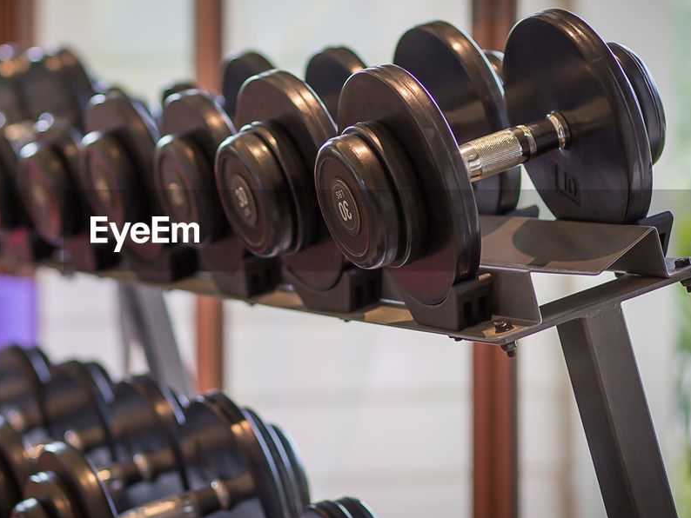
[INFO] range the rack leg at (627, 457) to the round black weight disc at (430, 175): 1.1 feet
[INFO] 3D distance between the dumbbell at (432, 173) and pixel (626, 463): 1.1 feet
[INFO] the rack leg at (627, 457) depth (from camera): 4.7 feet
